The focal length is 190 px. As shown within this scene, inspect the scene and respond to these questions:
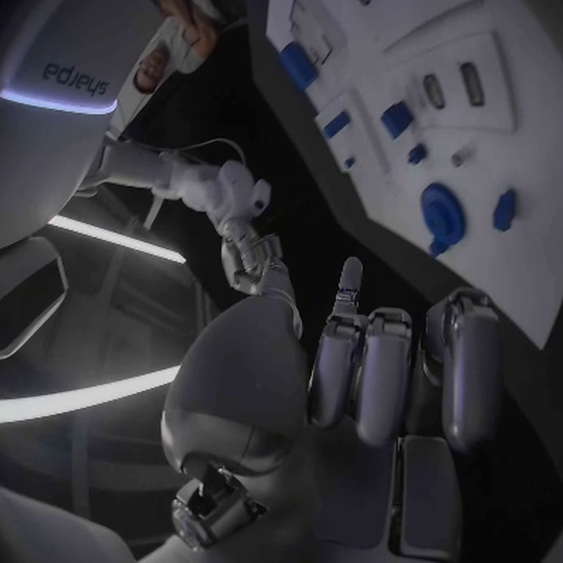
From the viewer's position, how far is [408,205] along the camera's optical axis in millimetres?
233

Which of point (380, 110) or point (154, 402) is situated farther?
point (154, 402)

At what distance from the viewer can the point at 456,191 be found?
0.129 metres

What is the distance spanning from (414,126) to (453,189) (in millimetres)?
63

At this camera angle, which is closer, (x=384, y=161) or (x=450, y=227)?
(x=450, y=227)

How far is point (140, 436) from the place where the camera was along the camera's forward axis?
1.539 meters

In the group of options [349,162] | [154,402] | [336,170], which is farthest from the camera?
[154,402]

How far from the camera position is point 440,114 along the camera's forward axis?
0.095 metres

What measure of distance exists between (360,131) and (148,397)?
271.5 centimetres

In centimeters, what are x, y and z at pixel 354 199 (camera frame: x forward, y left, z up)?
(45.4, -18.5, 17.1)

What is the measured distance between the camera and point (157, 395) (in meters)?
1.964

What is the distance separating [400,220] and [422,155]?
15.0 centimetres

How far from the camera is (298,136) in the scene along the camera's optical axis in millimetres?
545

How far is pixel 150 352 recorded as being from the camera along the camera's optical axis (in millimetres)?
2231

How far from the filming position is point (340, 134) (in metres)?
0.270

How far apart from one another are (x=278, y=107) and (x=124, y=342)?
8.887ft

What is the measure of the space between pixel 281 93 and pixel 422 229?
0.439 meters

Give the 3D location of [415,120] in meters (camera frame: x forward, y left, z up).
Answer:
(0.125, -0.118, 0.121)

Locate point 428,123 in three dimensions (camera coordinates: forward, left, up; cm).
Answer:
(11.3, -12.2, 11.1)

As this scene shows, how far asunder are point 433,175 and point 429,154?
0.021 m

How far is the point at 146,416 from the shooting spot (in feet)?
5.636

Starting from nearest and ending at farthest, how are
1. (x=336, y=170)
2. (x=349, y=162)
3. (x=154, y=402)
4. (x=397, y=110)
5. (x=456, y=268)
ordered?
(x=397, y=110) → (x=456, y=268) → (x=349, y=162) → (x=336, y=170) → (x=154, y=402)
